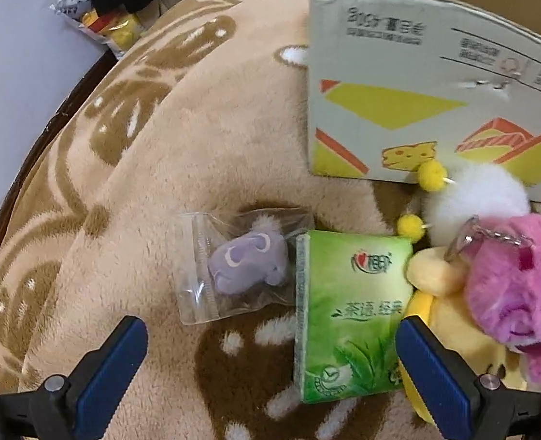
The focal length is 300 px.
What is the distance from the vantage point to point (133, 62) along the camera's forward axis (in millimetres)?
282

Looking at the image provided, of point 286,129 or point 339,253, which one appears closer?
point 339,253

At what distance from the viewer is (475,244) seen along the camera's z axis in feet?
0.314

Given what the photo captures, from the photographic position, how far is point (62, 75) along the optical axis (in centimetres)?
76.1

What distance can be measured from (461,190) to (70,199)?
0.883ft

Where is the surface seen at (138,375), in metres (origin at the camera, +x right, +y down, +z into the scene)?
(-0.076, 0.088, 0.141)

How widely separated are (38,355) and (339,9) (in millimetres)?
254

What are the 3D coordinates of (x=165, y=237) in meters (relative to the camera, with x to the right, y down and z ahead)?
(-0.062, 0.010, 0.170)

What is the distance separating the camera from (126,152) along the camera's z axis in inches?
7.99

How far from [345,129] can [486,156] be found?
0.255ft

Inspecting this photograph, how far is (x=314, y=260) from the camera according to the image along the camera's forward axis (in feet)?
0.382

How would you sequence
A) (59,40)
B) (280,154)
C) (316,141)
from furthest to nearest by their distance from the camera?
(59,40)
(280,154)
(316,141)

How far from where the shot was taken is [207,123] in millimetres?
199

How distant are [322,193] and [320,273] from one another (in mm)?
63

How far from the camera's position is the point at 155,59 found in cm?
25.8

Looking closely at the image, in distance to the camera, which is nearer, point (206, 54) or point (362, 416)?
point (362, 416)

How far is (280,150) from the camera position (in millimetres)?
181

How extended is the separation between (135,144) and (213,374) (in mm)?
168

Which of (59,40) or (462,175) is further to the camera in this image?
(59,40)

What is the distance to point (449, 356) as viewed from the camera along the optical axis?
0.238 feet

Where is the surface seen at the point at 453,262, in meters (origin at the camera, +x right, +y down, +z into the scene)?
(0.077, 0.017, 0.107)

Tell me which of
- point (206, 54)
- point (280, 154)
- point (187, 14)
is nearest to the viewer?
point (280, 154)

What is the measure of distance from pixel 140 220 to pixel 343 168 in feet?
0.418
